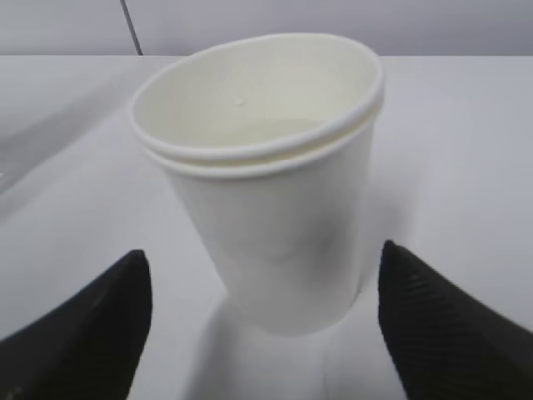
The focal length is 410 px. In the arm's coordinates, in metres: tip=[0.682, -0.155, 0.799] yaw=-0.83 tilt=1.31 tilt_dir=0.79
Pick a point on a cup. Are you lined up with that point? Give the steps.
Cup: pixel (266, 209)
Going straight down, the gripper lands at: (264, 270)
Gap right in the image ~ 0.004 m
Gap up in the image ~ 0.002 m
Image right, in the arm's axes = (cos(yaw), sin(yaw)) = (cos(-0.83), sin(-0.83)) = (0.675, -0.738)
Image up, in the arm's axes = (-sin(yaw), cos(yaw)) = (0.738, 0.675)
Move = gap right * image right + gap up * image up = 0.004 * (0.675, -0.738) + 0.002 * (0.738, 0.675) = (0.004, -0.002) m
Goal = tip + move = (0.682, -0.155) + (0.004, -0.002) = (0.686, -0.157) m
Distance to move = sqrt(0.004**2 + (-0.002)**2) = 0.004 m
Lined up (within 0.02 m)? 0.004 < 0.02, so yes
